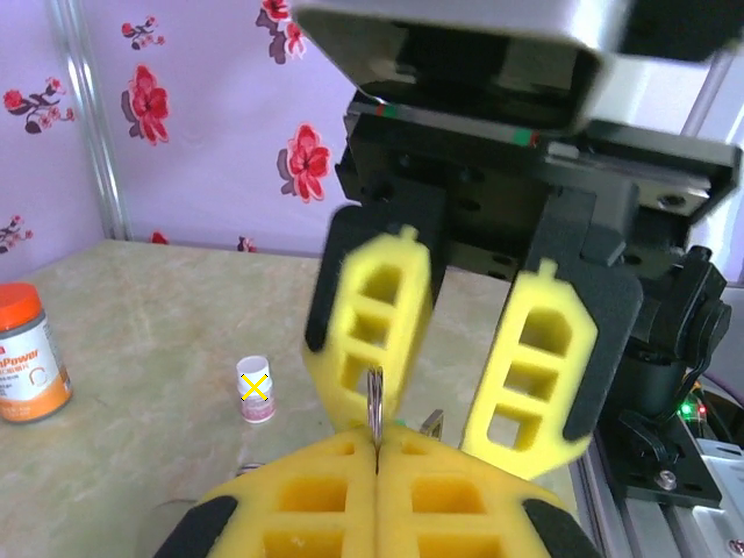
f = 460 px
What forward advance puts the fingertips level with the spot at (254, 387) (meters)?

0.209

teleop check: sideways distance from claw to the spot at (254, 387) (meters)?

left by 0.100

